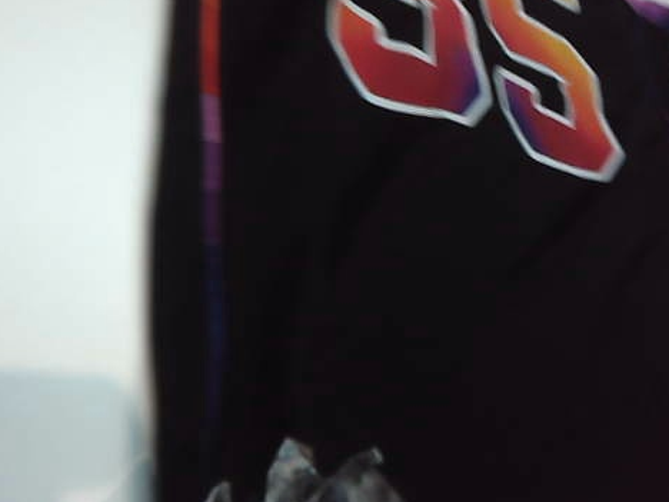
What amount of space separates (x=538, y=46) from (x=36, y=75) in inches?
11.77

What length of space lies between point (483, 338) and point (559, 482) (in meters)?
0.070

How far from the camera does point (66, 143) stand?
0.636 ft

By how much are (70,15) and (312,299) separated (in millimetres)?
124

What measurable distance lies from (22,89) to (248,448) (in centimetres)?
12.8

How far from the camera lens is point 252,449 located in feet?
0.647

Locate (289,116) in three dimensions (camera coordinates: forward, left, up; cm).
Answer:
(24.6, 1.7, 5.1)

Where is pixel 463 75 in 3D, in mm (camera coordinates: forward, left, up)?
(331, -65, 88)

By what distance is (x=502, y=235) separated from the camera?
1.010 feet

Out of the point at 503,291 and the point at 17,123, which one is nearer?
the point at 17,123

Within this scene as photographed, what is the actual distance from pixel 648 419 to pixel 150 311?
275mm

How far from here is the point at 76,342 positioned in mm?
176

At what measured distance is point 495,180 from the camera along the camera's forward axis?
1.036ft

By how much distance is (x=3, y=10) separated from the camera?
19.7 centimetres

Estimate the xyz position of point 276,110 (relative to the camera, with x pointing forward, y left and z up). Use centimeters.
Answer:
(24.4, 2.2, 5.3)

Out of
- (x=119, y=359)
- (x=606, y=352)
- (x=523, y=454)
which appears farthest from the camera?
(x=606, y=352)

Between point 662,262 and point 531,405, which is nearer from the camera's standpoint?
point 531,405

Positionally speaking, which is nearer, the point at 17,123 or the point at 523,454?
the point at 17,123

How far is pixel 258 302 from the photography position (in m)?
0.214

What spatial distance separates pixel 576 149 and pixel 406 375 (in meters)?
0.203

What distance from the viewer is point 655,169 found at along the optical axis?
0.430 meters

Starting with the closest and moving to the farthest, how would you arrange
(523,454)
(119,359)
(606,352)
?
(119,359)
(523,454)
(606,352)

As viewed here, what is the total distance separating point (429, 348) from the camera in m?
0.259
